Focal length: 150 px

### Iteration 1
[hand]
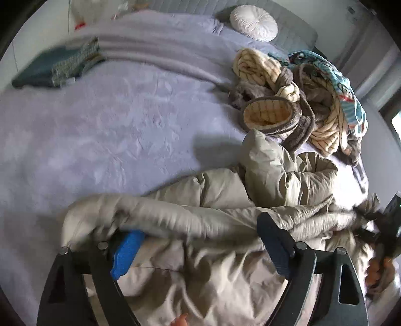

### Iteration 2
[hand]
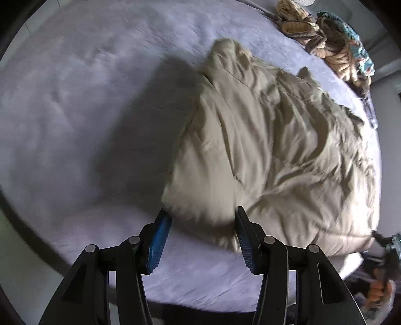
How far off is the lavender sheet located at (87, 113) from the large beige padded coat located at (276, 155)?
About 0.283 metres apart.
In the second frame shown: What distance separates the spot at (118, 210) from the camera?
0.178 metres from the camera.
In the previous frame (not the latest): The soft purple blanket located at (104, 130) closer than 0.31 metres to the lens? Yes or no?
Yes
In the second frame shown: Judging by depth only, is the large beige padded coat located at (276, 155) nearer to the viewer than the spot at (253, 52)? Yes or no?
Yes
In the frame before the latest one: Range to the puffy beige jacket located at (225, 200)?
Roughly 0.174 metres.
